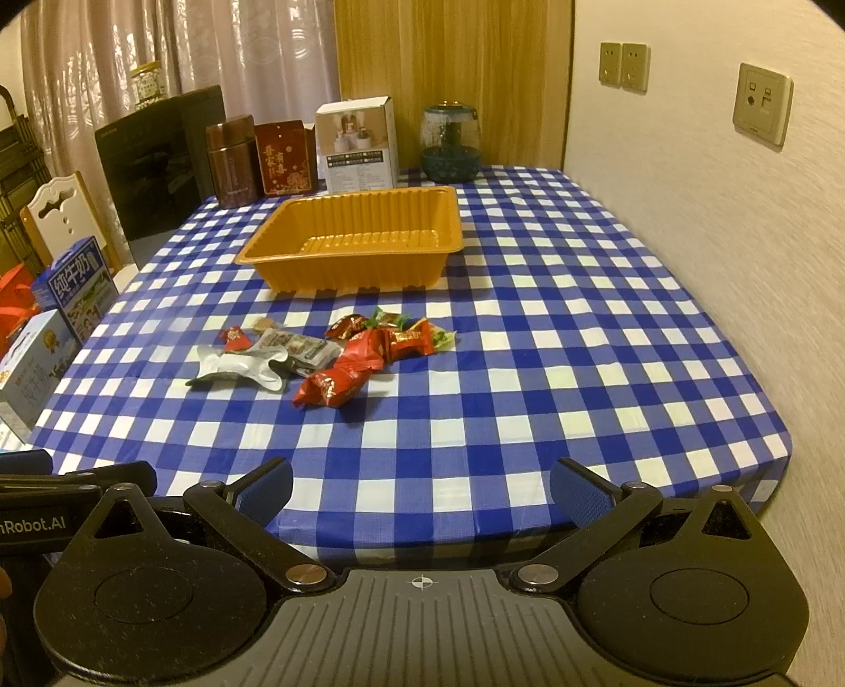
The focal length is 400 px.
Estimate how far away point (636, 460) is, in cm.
28.4
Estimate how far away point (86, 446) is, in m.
0.30
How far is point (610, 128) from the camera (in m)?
0.59
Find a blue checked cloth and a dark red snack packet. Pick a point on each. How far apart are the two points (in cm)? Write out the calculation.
Blue checked cloth: at (585, 354), depth ≈ 37.8 cm
Dark red snack packet: at (347, 325), depth ≈ 40.1 cm
Gap in the image plane ≈ 24.4 cm
Depth gap = 40.1 - 37.8 = 2.3 cm
Straight-line distance = √(gap in the image plane² + depth gap²) = √(24.4² + 2.3²) = 24.5 cm
